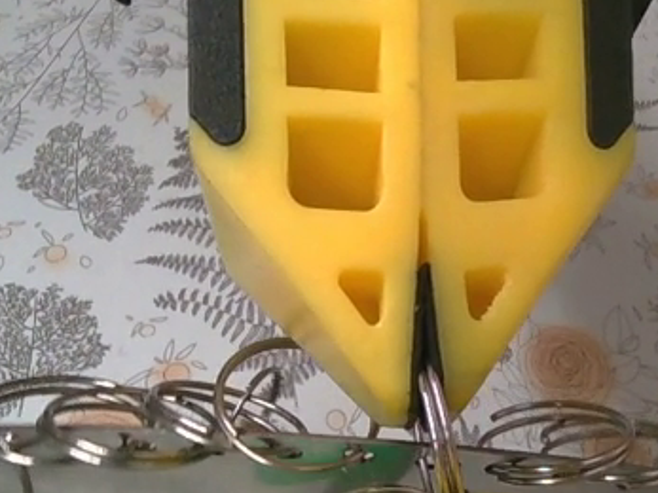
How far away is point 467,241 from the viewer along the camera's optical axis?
0.082 m

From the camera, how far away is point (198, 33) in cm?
8.3

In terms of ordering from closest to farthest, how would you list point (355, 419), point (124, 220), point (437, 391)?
point (437, 391), point (355, 419), point (124, 220)

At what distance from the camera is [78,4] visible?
44.1 centimetres

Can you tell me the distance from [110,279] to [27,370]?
50 mm

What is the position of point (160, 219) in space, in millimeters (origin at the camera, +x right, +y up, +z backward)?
(-76, 13, -354)

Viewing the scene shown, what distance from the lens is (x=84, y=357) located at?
1.023ft

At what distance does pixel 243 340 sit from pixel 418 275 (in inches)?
9.57

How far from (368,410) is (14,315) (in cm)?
26.5

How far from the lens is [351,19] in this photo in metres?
0.083

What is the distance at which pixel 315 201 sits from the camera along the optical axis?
0.093 metres

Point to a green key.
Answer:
(319, 456)

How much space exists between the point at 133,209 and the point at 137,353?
0.076 m

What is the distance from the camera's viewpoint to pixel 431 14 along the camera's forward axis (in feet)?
0.275

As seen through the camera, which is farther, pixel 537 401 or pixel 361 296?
pixel 537 401

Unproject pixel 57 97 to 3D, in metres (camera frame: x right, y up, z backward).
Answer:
(-0.136, 0.076, -0.397)

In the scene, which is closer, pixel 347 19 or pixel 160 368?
pixel 347 19

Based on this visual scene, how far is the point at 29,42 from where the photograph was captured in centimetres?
42.0
